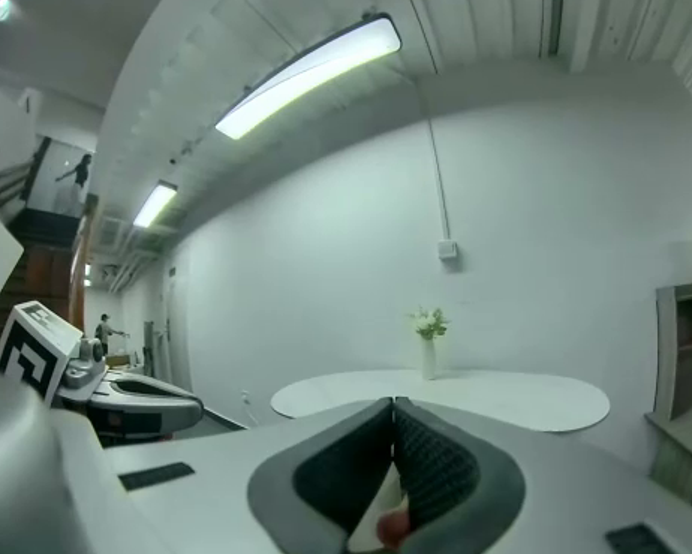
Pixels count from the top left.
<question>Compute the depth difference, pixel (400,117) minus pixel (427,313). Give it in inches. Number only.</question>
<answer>13.2</answer>
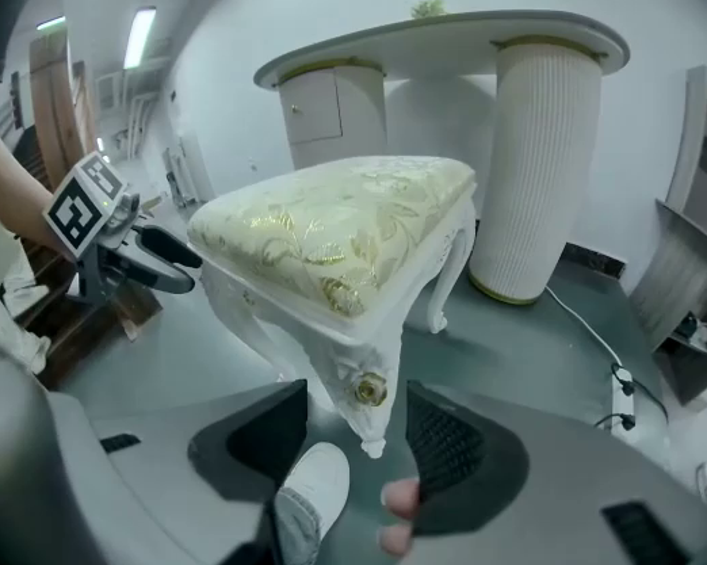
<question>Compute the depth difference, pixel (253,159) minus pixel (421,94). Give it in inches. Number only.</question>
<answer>44.3</answer>
